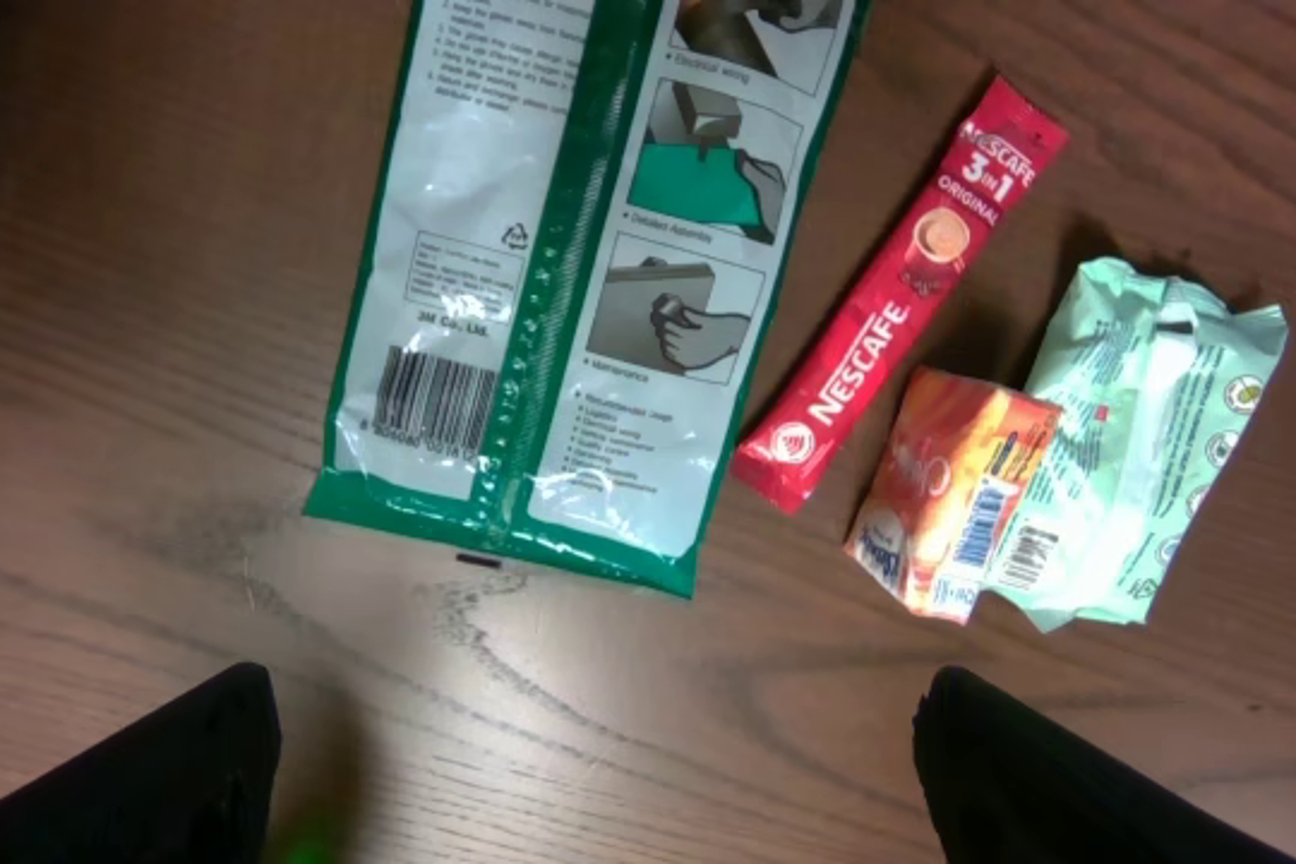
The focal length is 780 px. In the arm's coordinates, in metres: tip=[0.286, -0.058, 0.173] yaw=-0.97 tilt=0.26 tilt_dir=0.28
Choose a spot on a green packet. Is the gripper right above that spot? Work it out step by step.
Green packet: at (536, 265)
Where the gripper would land: (548, 429)
Gap right in the picture ≈ -0.004 m
Gap up in the picture ≈ 0.052 m
Picture right, in the arm's axes = (cos(yaw), sin(yaw)) = (cos(-0.97), sin(-0.97)) = (0.565, -0.825)
Picture up, in the arm's axes = (-sin(yaw), cos(yaw)) = (0.825, 0.565)
Move = gap right · picture right + gap up · picture up = -0.004 · (0.565, -0.825) + 0.052 · (0.825, 0.565) = (0.041, 0.033) m
Target = tip + move = (0.286, -0.058) + (0.041, 0.033) = (0.327, -0.025) m
Length of the move = √(0.041² + 0.033²) = 0.053 m
Lined up (within 0.02 m)? 0.053 ≥ 0.02, so no
